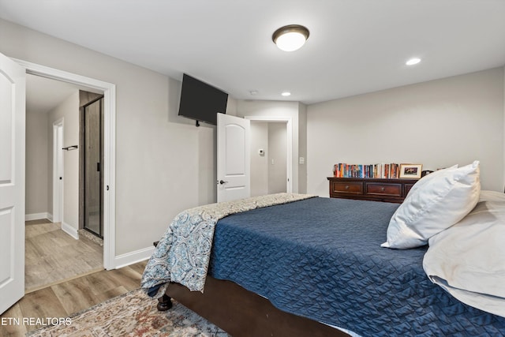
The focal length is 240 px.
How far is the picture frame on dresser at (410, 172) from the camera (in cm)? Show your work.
Endpoints: (399, 170), (421, 171)
Real size ≈ 32.5 cm
Size in the image = √((421 − 399)² + (171 − 170)²) = 22 px
Depth = focal length × real size / size in the image = 240 × 32.5 / 22 = 354.5 cm
